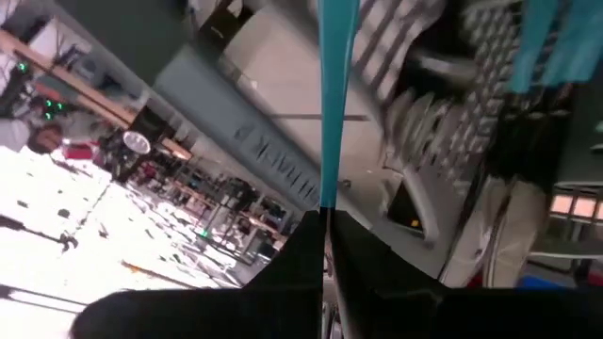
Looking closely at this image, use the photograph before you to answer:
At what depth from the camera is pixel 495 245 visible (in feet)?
0.534

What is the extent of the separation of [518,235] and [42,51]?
2.398 meters

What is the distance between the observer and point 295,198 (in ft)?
0.351

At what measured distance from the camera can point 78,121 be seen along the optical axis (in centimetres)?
226.6

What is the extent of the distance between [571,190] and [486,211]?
0.039 m

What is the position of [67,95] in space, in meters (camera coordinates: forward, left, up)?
(1.961, 1.537, 0.499)

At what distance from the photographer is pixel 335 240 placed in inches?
3.41

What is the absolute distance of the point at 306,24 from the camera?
98 millimetres

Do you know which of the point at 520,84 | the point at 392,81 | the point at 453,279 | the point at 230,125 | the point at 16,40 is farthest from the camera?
the point at 16,40

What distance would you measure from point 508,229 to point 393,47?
0.115 meters

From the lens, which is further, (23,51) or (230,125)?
(23,51)

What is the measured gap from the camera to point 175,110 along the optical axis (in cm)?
7.9

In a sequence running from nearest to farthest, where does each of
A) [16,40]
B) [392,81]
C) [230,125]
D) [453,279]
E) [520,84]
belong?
[230,125], [392,81], [520,84], [453,279], [16,40]

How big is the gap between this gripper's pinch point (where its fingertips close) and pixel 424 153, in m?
0.072

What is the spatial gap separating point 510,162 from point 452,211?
4.0 centimetres

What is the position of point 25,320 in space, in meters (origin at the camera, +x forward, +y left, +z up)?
(2.490, 2.285, -1.219)

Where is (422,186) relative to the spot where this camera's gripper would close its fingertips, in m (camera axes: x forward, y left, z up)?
(0.050, -0.052, 0.011)

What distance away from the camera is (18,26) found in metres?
1.684

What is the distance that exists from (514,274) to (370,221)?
0.089m

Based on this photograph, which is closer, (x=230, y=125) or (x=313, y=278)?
(x=313, y=278)

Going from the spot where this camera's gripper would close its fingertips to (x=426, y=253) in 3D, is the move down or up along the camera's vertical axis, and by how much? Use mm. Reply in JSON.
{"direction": "down", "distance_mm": 28}

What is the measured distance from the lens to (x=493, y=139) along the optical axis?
16.6cm

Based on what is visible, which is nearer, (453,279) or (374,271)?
(374,271)

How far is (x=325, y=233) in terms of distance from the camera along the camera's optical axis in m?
0.087

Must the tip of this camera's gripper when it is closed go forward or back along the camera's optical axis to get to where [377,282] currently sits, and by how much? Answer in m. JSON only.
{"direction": "back", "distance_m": 0.049}

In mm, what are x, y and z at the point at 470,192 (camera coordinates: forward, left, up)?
(178, -98, -12)
